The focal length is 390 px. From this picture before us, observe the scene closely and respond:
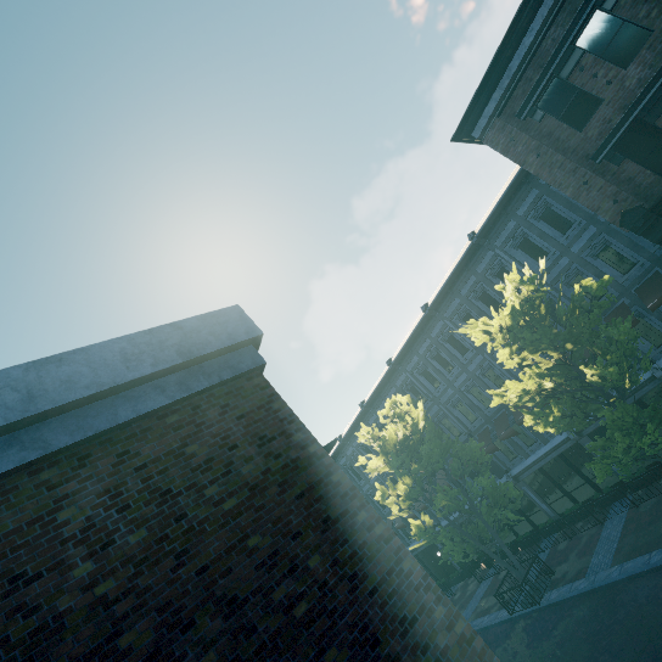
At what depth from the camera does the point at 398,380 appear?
26895mm

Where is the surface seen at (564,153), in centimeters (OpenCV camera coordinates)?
(798, -602, 1327)

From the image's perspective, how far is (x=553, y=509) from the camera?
21.5 meters

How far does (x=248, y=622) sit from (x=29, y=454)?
2.44 metres

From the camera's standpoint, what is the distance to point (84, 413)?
156 inches

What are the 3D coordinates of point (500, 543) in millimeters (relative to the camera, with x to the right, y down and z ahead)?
(8080, 10105, 17927)

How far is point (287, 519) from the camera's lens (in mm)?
3949

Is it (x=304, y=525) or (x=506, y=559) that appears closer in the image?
(x=304, y=525)

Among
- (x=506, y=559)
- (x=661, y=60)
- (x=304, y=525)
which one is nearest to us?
(x=304, y=525)

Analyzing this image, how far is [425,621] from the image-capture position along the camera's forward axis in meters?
3.66

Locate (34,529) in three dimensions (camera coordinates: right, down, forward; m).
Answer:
(-2.45, 1.65, 3.24)

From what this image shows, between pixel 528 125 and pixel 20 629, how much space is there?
56.3ft

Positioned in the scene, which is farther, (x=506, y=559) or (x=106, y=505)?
(x=506, y=559)

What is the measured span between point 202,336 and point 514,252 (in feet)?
60.2

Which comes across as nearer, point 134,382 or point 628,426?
point 134,382

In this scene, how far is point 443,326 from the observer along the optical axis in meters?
23.1

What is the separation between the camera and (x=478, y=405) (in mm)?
23091

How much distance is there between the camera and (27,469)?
3.55m

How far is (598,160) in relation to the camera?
12.5 m

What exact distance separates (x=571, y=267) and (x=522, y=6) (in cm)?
1026

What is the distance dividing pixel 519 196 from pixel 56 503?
20.1 metres

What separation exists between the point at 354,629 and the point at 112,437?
9.75ft

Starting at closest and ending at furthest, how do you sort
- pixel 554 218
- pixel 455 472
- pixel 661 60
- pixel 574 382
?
pixel 661 60, pixel 574 382, pixel 554 218, pixel 455 472
